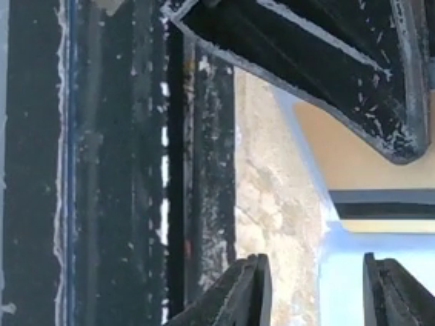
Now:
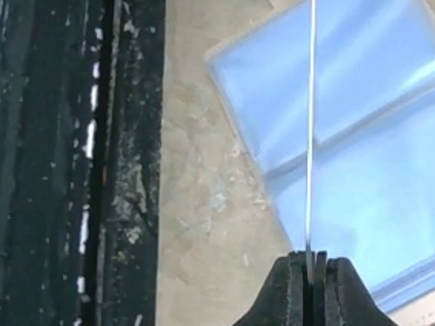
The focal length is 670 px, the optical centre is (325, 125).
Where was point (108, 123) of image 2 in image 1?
[186, 194]
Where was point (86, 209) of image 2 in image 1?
[165, 304]
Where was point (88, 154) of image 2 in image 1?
[163, 240]
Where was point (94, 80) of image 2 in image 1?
[163, 149]
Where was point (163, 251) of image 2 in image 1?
out of view
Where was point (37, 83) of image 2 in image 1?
[109, 146]
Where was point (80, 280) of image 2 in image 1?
out of view
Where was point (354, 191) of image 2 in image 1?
out of view
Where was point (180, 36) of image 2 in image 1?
[250, 99]
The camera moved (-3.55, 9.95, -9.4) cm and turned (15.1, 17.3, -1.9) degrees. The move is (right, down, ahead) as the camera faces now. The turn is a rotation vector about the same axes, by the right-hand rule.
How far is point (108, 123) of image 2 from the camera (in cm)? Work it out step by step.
Match in image 1: (186, 194)
Lens distortion: small
Corrected for the turn = (186, 194) rotated by (-15.1, -17.3, 1.9) degrees = (-73, 395)
Parallax in y = 395 - 123 = 272 px
Pixels from centre = 395 - 125 = 270 px
Depth = (focal length * move down - pixels from centre * move ahead) / parallax = (670 * 9.95 - 270 * (-9.4)) / 272 = (6666.5 - (-2538)) / 272 = 9204.5 / 272 = 33.8 cm
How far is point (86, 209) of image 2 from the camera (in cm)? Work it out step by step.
Match in image 1: (165, 304)
Lens distortion: small
Corrected for the turn = (165, 304) rotated by (-15.1, -17.3, 1.9) degrees = (-124, 547)
Parallax in y = 547 - 209 = 338 px
Pixels from centre = 547 - 125 = 422 px
Depth = (focal length * move down - pixels from centre * move ahead) / parallax = (670 * 9.95 - 422 * (-9.4)) / 338 = (6666.5 - (-3966.8)) / 338 = 10633.3 / 338 = 31.5 cm
